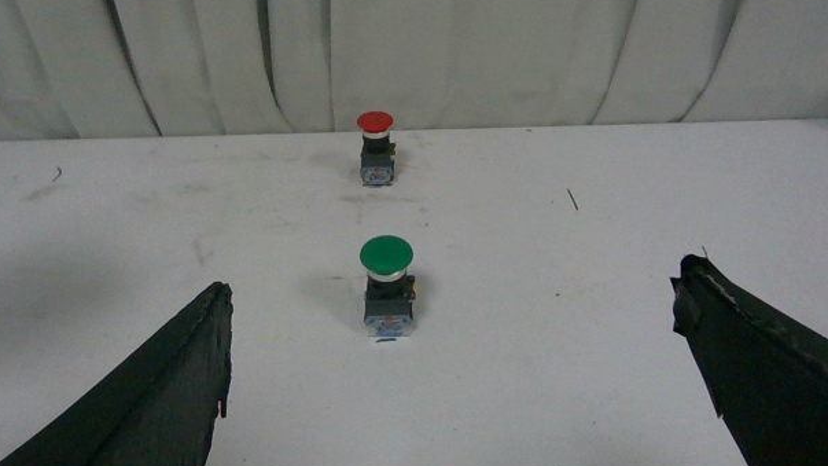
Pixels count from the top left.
The lateral offset of the green button from the gripper fingertips is 1.1 cm left.
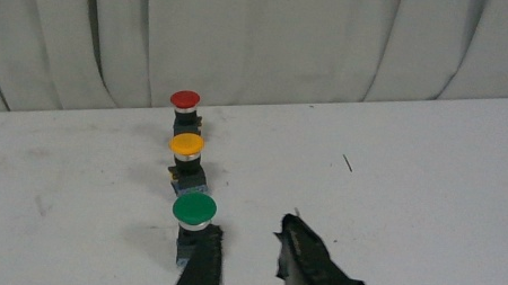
The lateral offset of the green button located at (193, 207) from the gripper fingertips is 1.1 cm left.
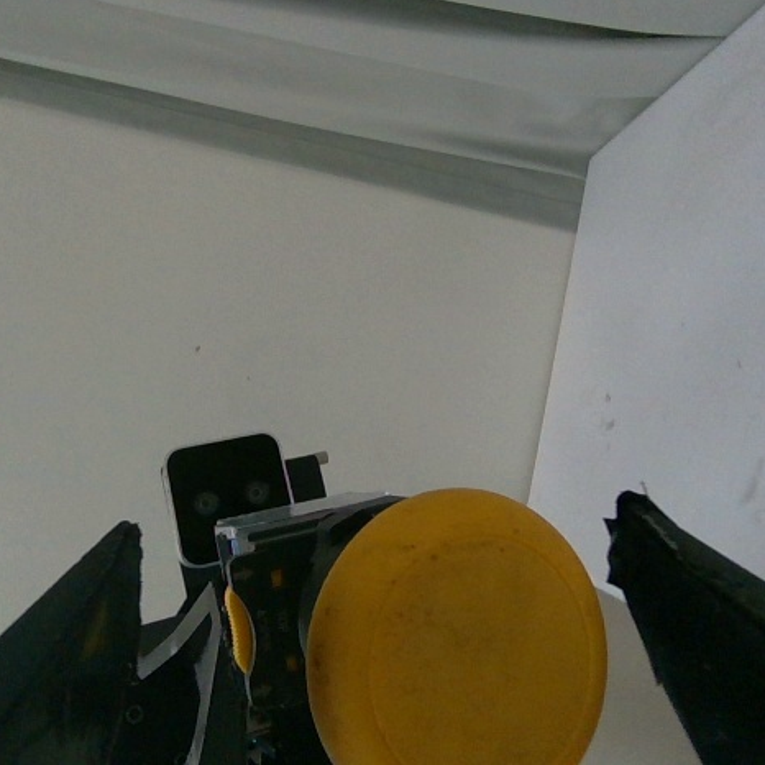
The lateral offset of the yellow cap located at (457, 641) from the gripper fingertips is 1.0 cm right.
